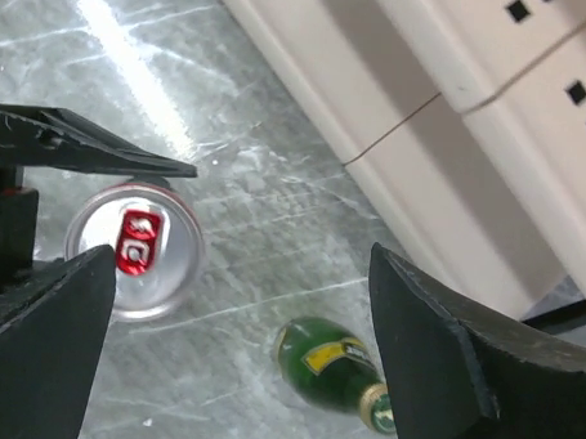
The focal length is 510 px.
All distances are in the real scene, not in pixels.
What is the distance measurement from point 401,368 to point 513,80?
0.233 metres

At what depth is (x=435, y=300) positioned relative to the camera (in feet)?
0.334

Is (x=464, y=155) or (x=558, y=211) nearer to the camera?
(x=558, y=211)

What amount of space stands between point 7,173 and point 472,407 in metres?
0.229

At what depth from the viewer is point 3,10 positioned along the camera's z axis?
16.93 inches

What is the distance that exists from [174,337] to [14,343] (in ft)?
1.280

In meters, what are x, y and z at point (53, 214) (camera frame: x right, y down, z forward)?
(-0.214, -0.004, 0.438)

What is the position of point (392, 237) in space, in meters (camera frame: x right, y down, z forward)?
(0.099, 0.018, 0.522)

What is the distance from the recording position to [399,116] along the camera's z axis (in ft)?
1.638

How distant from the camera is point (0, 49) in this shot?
1.407ft

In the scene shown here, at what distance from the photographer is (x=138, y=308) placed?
0.192 metres

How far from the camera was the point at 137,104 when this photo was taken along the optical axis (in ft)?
1.506

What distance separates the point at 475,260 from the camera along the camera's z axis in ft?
1.693

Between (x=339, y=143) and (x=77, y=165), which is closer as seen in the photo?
(x=77, y=165)

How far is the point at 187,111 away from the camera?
47.1 centimetres

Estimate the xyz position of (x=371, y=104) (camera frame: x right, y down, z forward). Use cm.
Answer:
(7.5, -11.1, 49.2)

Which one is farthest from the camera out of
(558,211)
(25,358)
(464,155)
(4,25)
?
(464,155)

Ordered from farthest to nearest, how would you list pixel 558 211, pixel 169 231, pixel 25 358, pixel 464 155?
pixel 464 155, pixel 558 211, pixel 169 231, pixel 25 358

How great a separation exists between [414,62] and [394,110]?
0.054 m

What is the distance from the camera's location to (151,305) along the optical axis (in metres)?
0.193

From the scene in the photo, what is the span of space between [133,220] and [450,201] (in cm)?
38.9

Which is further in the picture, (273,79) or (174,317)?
(273,79)

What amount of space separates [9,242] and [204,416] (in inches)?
11.66
